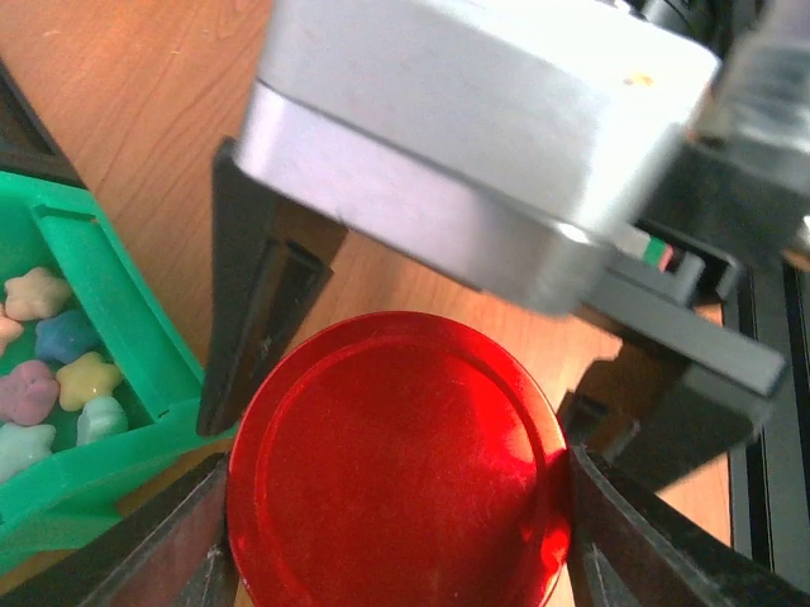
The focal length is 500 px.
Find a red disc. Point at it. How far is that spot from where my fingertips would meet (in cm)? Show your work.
Where the fingertips would meet: at (404, 484), depth ≈ 9.5 cm
Red disc: at (400, 468), depth ≈ 8.7 cm
Forward = object depth − fingertip depth = 8.7 − 9.5 = -0.8 cm
Right of the fingertips ≈ -0.1 cm
Down from the fingertips ≈ -0.6 cm
Distance = √(forward² + right² + down²) = √((-0.8)² + (-0.1)² + (-0.6)²) = 1.0 cm
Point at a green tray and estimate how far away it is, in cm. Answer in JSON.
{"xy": [165, 397], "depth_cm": 15.4}
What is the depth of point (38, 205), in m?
0.172
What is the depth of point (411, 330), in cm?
9.6
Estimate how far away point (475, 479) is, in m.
0.087
